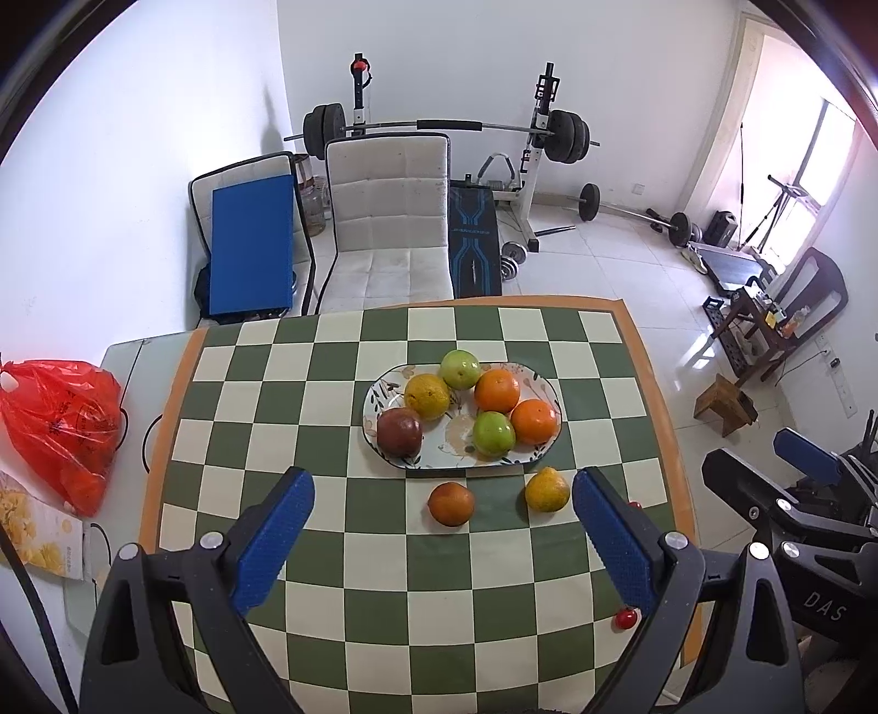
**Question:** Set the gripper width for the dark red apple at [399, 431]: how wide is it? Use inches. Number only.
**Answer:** 2.2

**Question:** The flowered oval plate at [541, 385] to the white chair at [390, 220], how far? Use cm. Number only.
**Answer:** 86.0

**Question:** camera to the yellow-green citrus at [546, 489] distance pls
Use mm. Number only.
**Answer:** 377

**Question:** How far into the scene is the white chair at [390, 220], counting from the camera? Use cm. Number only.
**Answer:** 107.0

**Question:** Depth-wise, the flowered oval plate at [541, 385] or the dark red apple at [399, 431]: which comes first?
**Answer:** dark red apple

